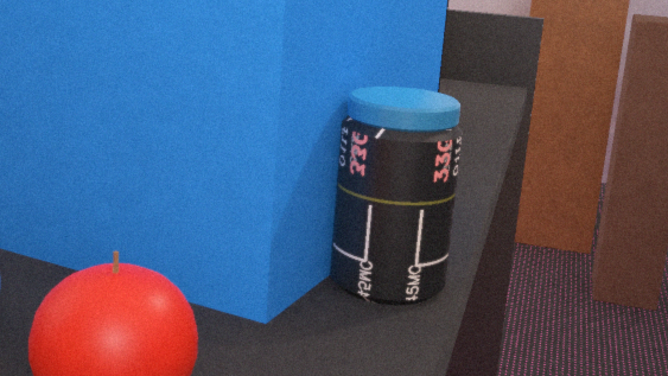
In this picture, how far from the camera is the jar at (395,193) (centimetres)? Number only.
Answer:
56.5
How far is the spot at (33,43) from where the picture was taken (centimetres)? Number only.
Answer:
57.7
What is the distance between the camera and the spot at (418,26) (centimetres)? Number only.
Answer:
70.8
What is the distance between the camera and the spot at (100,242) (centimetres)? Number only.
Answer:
59.3
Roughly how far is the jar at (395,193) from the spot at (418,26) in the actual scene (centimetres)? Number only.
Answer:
19.5
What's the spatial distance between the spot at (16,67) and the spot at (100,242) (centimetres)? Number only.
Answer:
12.8
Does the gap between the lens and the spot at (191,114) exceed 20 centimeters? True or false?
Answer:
true
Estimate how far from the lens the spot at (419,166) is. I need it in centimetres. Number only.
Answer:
56.1
